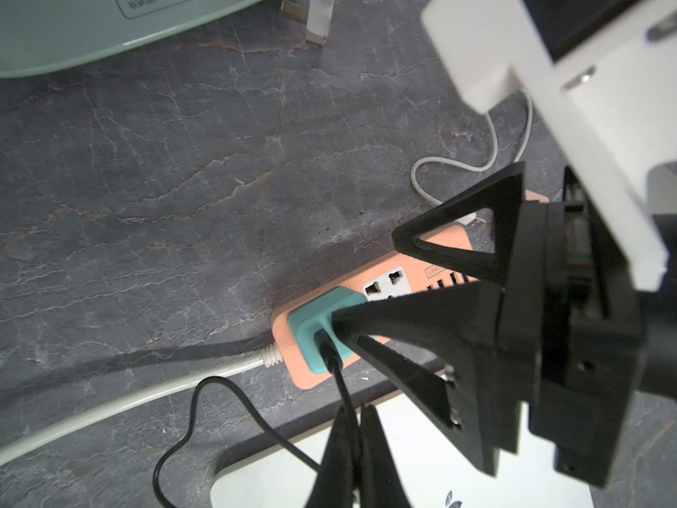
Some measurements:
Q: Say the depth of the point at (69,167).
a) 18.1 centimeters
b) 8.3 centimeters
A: a)
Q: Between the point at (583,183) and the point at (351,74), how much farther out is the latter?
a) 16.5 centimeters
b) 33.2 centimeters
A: a)
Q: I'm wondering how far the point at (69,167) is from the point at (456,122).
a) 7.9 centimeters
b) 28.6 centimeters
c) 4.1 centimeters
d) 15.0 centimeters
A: b)
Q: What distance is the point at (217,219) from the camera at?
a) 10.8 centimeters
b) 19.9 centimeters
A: b)
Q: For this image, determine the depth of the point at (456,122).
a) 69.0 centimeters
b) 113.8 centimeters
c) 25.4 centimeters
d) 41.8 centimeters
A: c)
